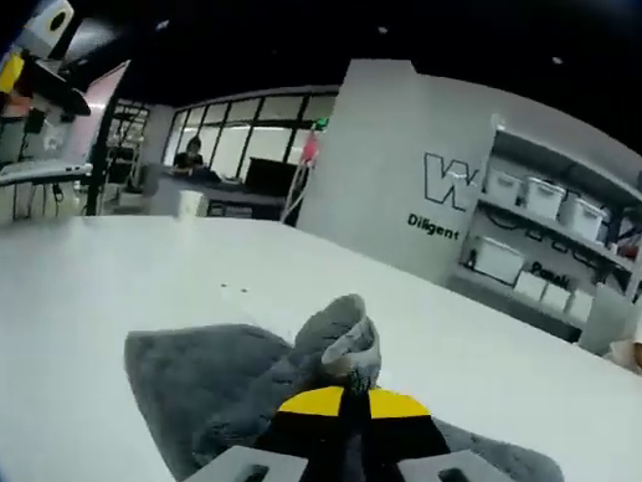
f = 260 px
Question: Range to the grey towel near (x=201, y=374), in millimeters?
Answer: Approx. 176mm.

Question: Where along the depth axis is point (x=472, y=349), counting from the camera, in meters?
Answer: Approx. 0.358m.

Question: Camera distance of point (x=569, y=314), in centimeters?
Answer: Approx. 129.1cm.

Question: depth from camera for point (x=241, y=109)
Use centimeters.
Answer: Approx. 446.0cm.

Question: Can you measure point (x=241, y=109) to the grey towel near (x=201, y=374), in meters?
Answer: Approx. 5.242m.

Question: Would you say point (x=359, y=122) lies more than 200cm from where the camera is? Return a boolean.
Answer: True

